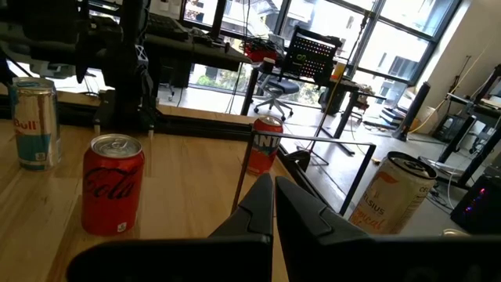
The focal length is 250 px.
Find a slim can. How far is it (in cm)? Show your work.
Position in the image: (32, 90)
Opposite edges: (30, 77), (41, 169)
Span in pixels = sqrt((41 - 30)^2 + (169 - 77)^2) = 93 px
Physical span ≈ 14.0 cm
Distance from the camera = focal length * physical span / span in pixels = 250 * 14.0 / 93 = 37.6 cm
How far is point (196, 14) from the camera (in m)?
3.071
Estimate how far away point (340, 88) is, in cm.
279.4
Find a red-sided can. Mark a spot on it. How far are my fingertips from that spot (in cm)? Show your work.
Where the fingertips would meet: at (279, 185), depth ≈ 10.9 cm
Red-sided can: at (113, 157), depth ≈ 28.1 cm
Forward = object depth - fingertip depth = 28.1 - 10.9 = 17.2 cm
Right of the fingertips ≈ -16.8 cm
Down from the fingertips ≈ -0.2 cm
Total distance = sqrt(forward^2 + right^2 + down^2) = sqrt(17.2^2 + (-16.8)^2 + (-0.2)^2) = 24.0 cm
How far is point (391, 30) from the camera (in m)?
4.212
